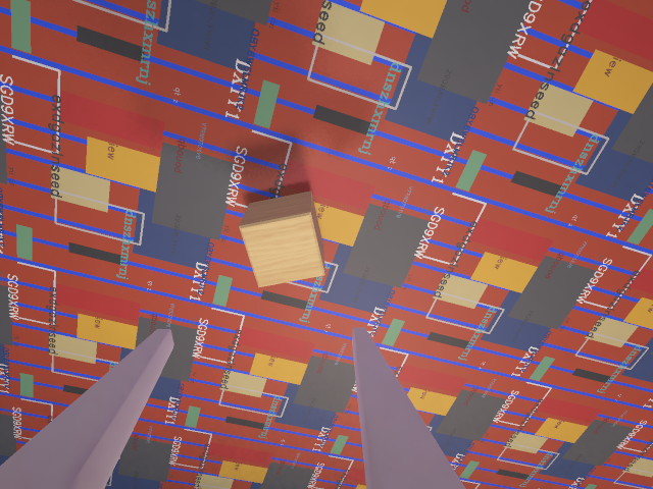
Which is nearer in depth, the block at pixel x=284, y=239 or point x=595, y=257?
The block at pixel x=284, y=239
Please report how much more distance separates the camera from point x=520, y=447 than from point x=118, y=121.
15.6 centimeters
The block at pixel x=284, y=239 from point x=595, y=257, distance?
26.1 centimeters
What's the depth to point x=648, y=109?
26.9 centimeters
Point x=597, y=330 — depth?
35.2 centimeters
